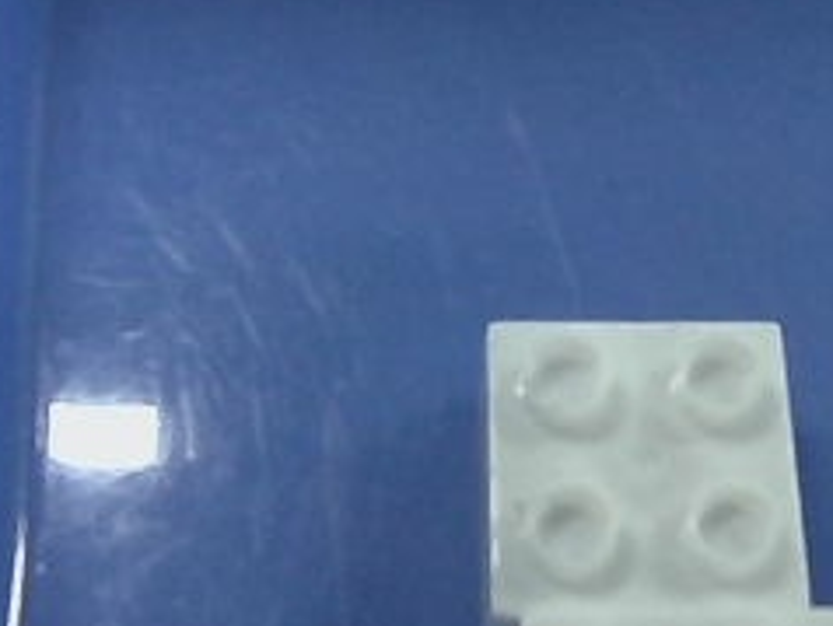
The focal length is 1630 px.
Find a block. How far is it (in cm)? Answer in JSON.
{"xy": [638, 438], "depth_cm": 17.0}
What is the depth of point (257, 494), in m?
0.18
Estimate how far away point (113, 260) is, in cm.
19.6
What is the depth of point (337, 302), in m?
0.20
